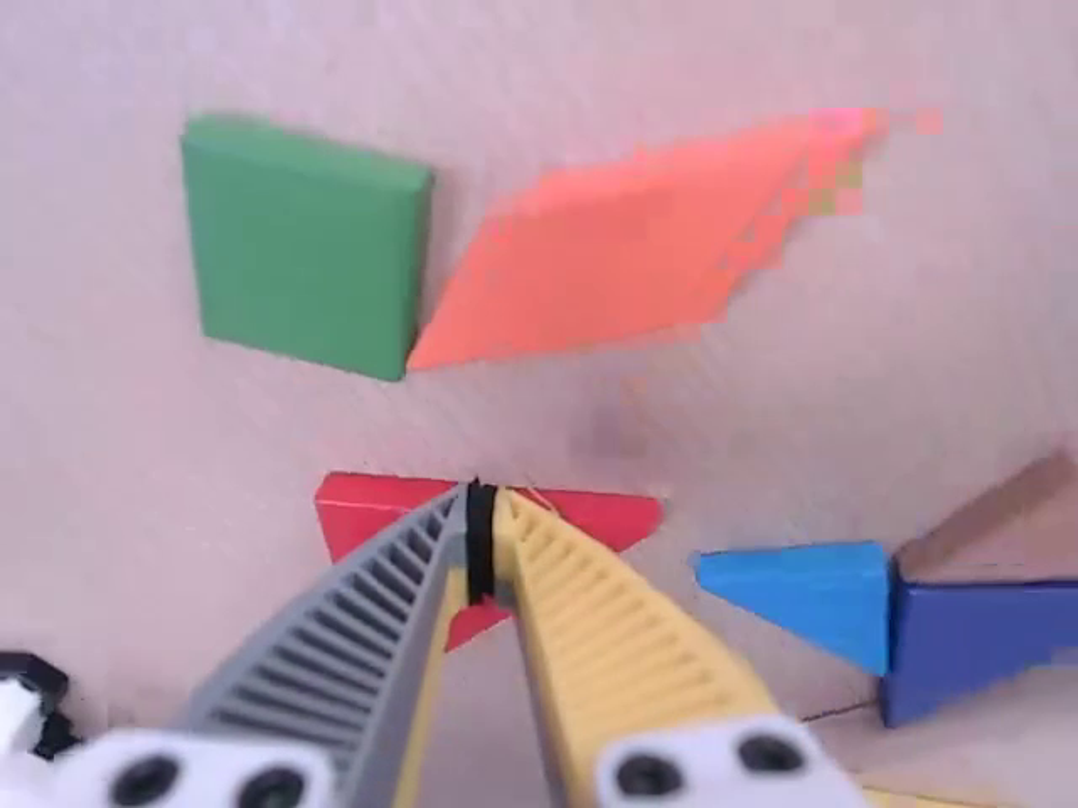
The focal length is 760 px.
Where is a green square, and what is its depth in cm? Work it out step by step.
Location: (305, 244)
Endpoints: (189, 217), (423, 274)
Size in pixels = √((423 - 189)² + (274 - 217)²) = 241 px
True size ≈ 3.5 cm
Depth = focal length · true size / size in pixels = 760 · 3.5 / 241 = 11.0 cm
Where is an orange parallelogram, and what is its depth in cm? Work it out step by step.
Location: (624, 238)
Endpoints: (653, 148), (693, 326)
Size in pixels = √((693 - 653)² + (326 - 148)²) = 182 px
True size ≈ 2.7 cm
Depth = focal length · true size / size in pixels = 760 · 2.7 / 182 = 11.3 cm
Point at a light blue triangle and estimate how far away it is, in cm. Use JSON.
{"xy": [800, 595], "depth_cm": 14.2}
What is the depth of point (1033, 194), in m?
0.095
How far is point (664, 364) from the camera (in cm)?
12.1
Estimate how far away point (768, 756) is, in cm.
7.3
